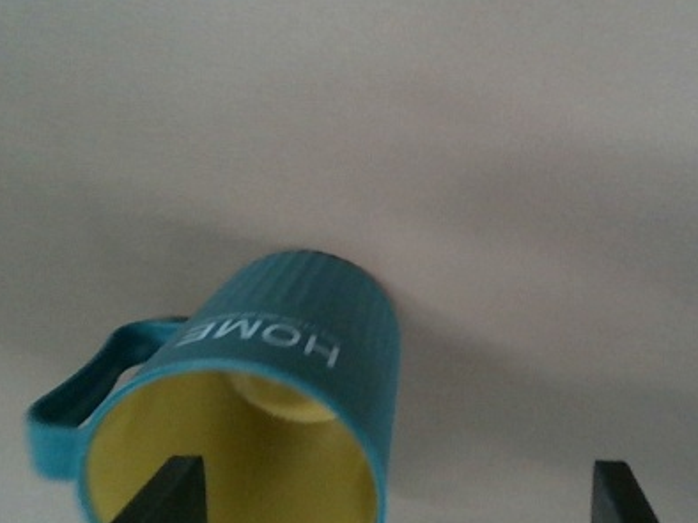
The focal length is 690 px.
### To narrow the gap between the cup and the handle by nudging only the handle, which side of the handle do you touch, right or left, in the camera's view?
left

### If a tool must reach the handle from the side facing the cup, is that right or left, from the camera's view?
right

